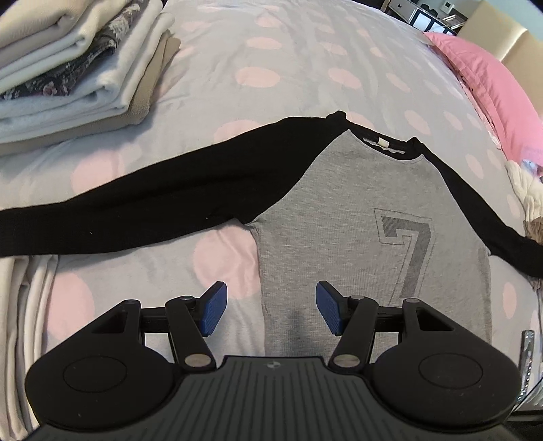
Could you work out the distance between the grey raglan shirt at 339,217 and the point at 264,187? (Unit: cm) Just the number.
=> 8.9
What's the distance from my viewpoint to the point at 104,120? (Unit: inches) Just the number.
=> 8.9
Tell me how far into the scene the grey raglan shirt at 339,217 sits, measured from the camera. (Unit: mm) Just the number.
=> 273
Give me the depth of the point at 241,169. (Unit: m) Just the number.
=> 0.260
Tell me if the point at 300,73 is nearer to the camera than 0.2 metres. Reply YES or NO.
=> NO
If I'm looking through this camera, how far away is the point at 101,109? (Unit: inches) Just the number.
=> 8.0
